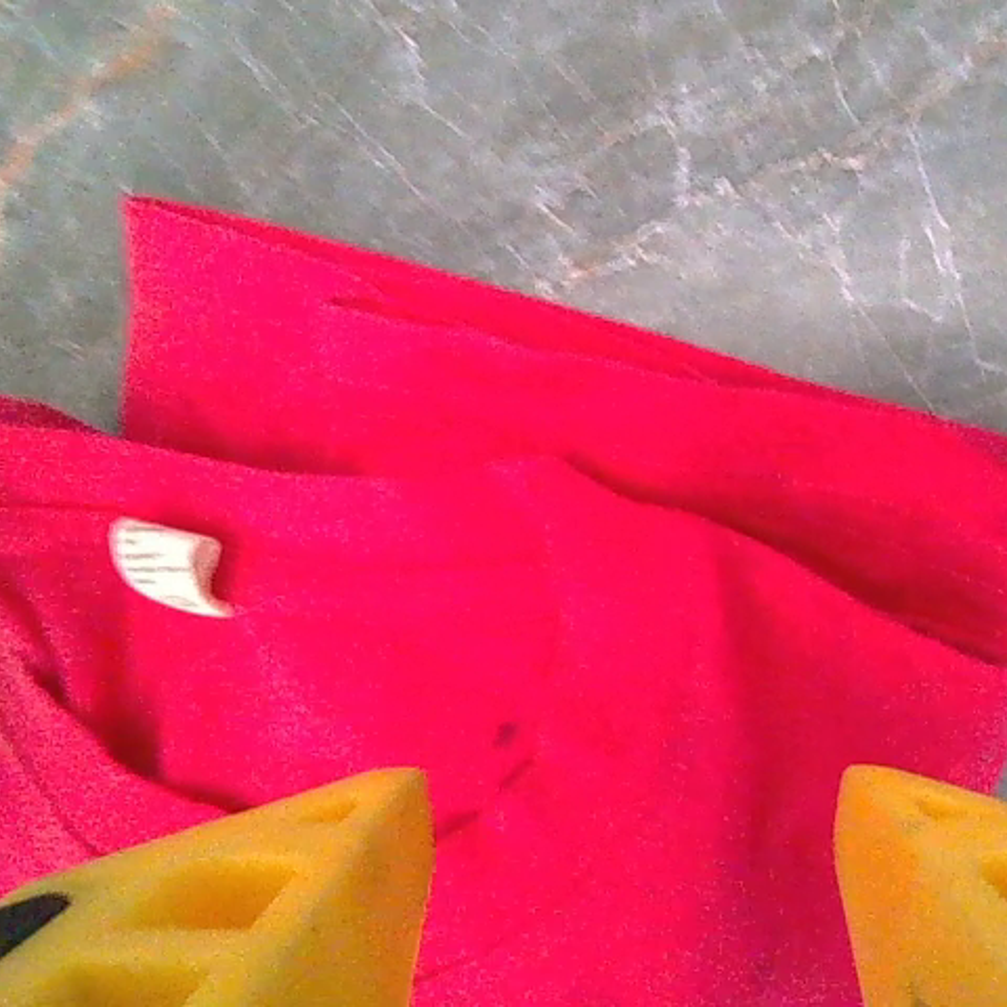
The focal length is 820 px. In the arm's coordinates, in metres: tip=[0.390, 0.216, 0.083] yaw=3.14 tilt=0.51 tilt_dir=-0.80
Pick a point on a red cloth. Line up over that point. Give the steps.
Red cloth: pixel (624, 577)
Spot straight below the gripper: (733, 683)
Error right in the picture ≈ -0.018 m
Error up in the picture ≈ 0.017 m
Picture right, in the arm's axes = (cos(yaw), sin(yaw)) = (cos(3.14), sin(3.14)) = (-1.000, 0.002)
Picture up, in the arm's axes = (-sin(yaw), cos(yaw)) = (-0.002, -1.000)
Move = error right × picture right + error up × picture up = -0.018 × (-1.000, 0.002) + 0.017 × (-0.002, -1.000) = (0.018, -0.017) m
Goal = tip + move = (0.390, 0.216) + (0.018, -0.017) = (0.408, 0.199) m
Length of the move = √(0.018² + (-0.017)²) = 0.025 m
Already lined up (within 0.02 m)? 0.025 ≥ 0.02, so no
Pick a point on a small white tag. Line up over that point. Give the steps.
Small white tag: pixel (166, 565)
Spot straight below the gripper: (733, 683)
Error right in the picture ≈ -0.107 m
Error up in the picture ≈ 0.016 m
Picture right, in the arm's axes = (cos(yaw), sin(yaw)) = (cos(3.14), sin(3.14)) = (-1.000, 0.002)
Picture up, in the arm's axes = (-sin(yaw), cos(yaw)) = (-0.002, -1.000)
Move = error right × picture right + error up × picture up = -0.107 × (-1.000, 0.002) + 0.016 × (-0.002, -1.000) = (0.107, -0.016) m
Goal = tip + move = (0.390, 0.216) + (0.107, -0.016) = (0.497, 0.200) m
Length of the move = √(0.107² + (-0.016)²) = 0.108 m
Already lined up (within 0.02 m)? 0.108 ≥ 0.02, so no
